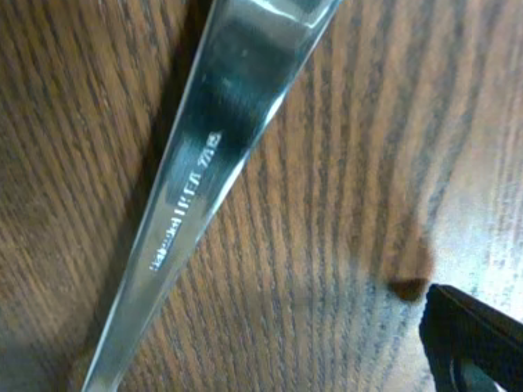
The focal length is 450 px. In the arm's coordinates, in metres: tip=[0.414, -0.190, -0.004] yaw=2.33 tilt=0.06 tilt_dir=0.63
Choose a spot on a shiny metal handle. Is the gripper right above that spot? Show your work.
Shiny metal handle: pixel (220, 143)
Where the gripper would land: (201, 293)
Offset right in the picture: about 0.003 m
Offset up in the picture: about 0.038 m
Picture right, in the arm's axes = (cos(yaw), sin(yaw)) = (cos(2.33), sin(2.33)) = (-0.688, 0.725)
Picture up, in the arm's axes = (-sin(yaw), cos(yaw)) = (-0.725, -0.688)
Move = offset right * picture right + offset up * picture up = 0.003 * (-0.688, 0.725) + 0.038 * (-0.725, -0.688) = (-0.030, -0.024) m
Goal = tip + move = (0.414, -0.190) + (-0.030, -0.024) = (0.384, -0.214) m
Length of the move = sqrt((-0.030)^2 + (-0.024)^2) = 0.038 m
Lined up (within 0.02 m)? 0.038 >= 0.02, so no
